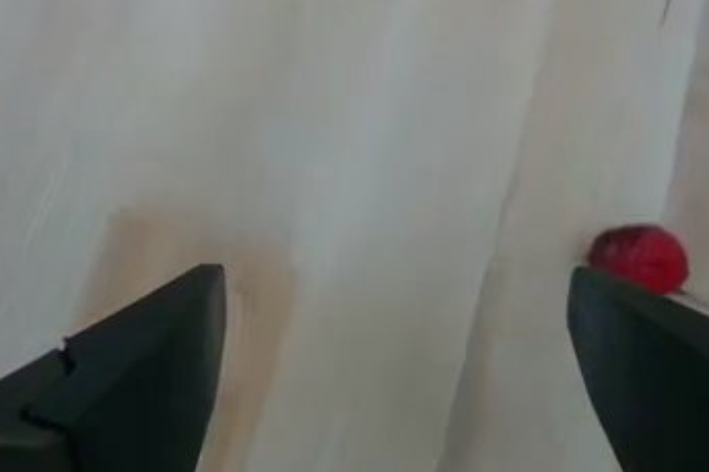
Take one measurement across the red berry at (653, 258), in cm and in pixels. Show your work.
Real span: about 2.2 cm
Opposite edges: (600, 235), (687, 273)
Span in pixels = sqrt((687 - 600)^2 + (273 - 235)^2) = 95 px
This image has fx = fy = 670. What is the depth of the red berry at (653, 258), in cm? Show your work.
Distance = focal length * real span / span in pixels = 670 * 2.2 / 95 = 15.5 cm
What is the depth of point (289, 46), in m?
0.156
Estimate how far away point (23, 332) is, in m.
0.136
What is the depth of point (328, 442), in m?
0.150
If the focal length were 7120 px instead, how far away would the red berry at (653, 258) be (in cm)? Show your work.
Distance = focal length * real span / span in pixels = 7120 * 2.2 / 95 = 164.9 cm
